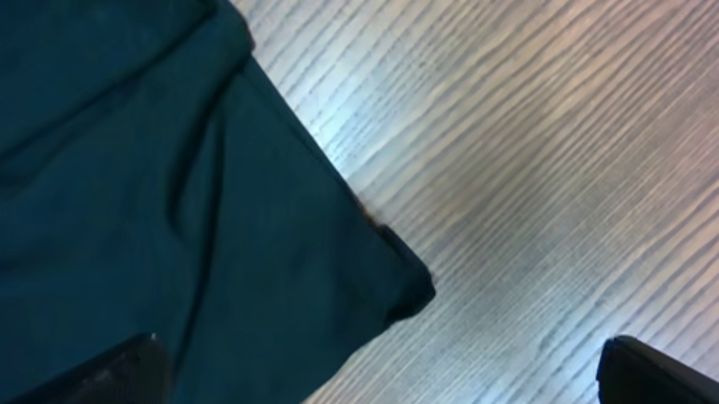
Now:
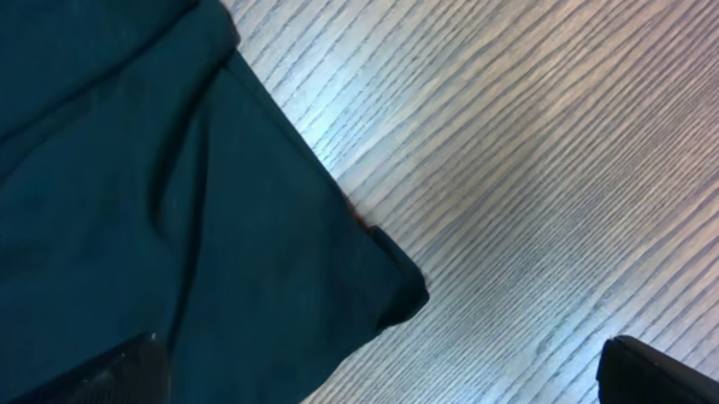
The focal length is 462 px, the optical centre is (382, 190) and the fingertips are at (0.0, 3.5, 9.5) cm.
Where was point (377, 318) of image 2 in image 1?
[385, 314]
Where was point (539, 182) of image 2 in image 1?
[542, 182]
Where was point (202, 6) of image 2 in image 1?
[219, 14]
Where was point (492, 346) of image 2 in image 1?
[497, 342]
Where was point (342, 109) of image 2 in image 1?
[352, 113]
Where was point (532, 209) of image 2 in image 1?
[535, 209]
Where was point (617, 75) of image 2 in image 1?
[618, 80]
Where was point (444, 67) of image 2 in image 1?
[450, 72]
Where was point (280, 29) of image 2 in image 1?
[293, 35]
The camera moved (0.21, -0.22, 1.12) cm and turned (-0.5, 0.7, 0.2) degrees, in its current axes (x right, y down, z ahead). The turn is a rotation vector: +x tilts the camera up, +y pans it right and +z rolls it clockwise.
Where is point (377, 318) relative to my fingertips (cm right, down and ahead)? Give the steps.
In image 1: (385, 314)
Lens distortion: small
Corrected for the turn = (385, 314) rotated by (0.5, -0.7, -0.2) degrees = (380, 310)
Parallax in y = 310 - 318 = -8 px, too small to triangulate
Depth by eye ~ 28.8 cm
Right of the camera = (x - centre x) * depth / focal length = (377 - 382) * 28.8 / 462 = -0.3 cm
Down from the camera = (y - centre y) * depth / focal length = (318 - 190) * 28.8 / 462 = 8.0 cm
From the fingertips = (right, down, depth) - fingertips = (-0.3, 8.0, 28.8) - (0.0, 3.5, 9.5) = (-0.3, 4.5, 19.3) cm
Is that point where the fingertips would close? no
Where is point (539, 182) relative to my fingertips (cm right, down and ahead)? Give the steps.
In image 1: (542, 182)
Lens distortion: small
Corrected for the turn = (542, 182) rotated by (0.5, -0.7, -0.2) degrees = (536, 177)
Parallax in y = 177 - 182 = -5 px, too small to triangulate
Depth by eye ~ 28.1 cm
Right of the camera = (x - centre x) * depth / focal length = (539 - 382) * 28.1 / 462 = 9.5 cm
Down from the camera = (y - centre y) * depth / focal length = (182 - 190) * 28.1 / 462 = -0.5 cm
From the fingertips = (right, down, depth) - fingertips = (9.5, -0.5, 28.1) - (0.0, 3.5, 9.5) = (9.5, -4.0, 18.6) cm
Is that point where the fingertips would close? no
